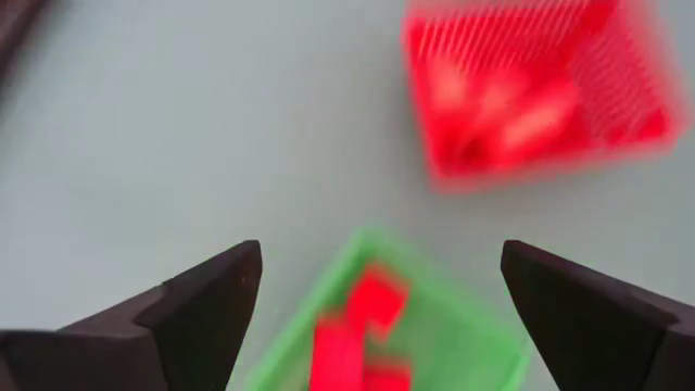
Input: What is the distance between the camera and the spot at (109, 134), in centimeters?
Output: 24.7 cm
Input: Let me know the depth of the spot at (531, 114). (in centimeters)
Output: 22.4 cm
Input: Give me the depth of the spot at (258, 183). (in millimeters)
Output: 245 mm
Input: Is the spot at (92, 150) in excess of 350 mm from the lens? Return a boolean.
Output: false
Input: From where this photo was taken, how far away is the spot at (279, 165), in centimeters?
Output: 24.7 cm
